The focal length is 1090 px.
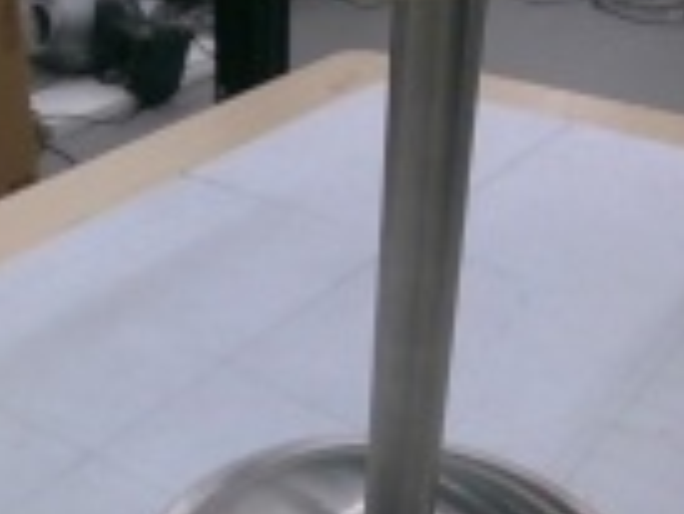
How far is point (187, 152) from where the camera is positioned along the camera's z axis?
25.26 inches

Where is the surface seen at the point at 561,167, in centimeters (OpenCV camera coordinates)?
(11.5, -4.6, 59.8)

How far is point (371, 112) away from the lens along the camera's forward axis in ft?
2.179

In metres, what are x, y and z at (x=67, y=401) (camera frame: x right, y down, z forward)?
(-0.099, 0.052, 0.380)

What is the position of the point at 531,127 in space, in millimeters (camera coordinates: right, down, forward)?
(107, -73, 648)

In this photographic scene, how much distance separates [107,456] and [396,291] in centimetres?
14.9

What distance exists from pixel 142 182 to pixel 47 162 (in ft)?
5.645

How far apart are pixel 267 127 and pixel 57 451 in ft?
1.170

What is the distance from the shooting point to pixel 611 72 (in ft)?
9.635

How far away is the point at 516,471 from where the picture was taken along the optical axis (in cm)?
35.4

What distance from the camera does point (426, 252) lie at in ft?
0.805

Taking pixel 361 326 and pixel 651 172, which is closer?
pixel 361 326

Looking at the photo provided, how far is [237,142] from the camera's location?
2.133ft

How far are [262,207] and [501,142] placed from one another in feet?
0.539

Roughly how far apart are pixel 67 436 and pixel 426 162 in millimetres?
187

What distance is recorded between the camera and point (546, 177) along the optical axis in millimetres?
583

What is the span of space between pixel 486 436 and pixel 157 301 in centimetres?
15.2

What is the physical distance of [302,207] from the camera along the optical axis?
538mm

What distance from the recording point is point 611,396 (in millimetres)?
400
